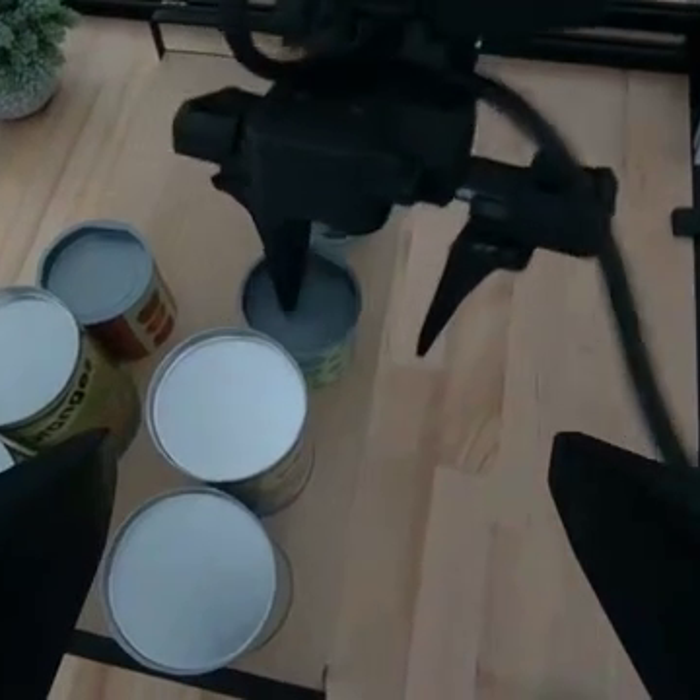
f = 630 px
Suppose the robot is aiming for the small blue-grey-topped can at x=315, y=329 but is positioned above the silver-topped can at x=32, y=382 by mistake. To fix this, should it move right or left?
right
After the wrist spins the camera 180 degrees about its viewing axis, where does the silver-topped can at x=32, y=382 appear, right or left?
right
